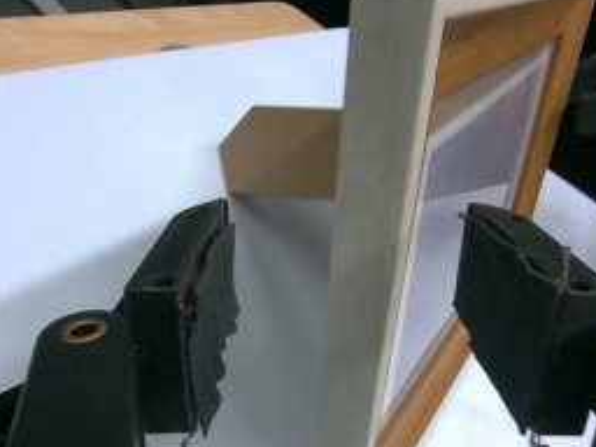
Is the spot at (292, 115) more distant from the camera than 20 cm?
Yes.

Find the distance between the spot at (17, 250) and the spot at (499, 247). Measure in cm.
23.1 cm.

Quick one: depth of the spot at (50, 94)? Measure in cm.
33.4 cm.

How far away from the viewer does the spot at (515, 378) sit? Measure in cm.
8.2 cm.

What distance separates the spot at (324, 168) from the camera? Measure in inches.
11.5 in.

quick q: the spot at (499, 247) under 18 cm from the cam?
Yes.

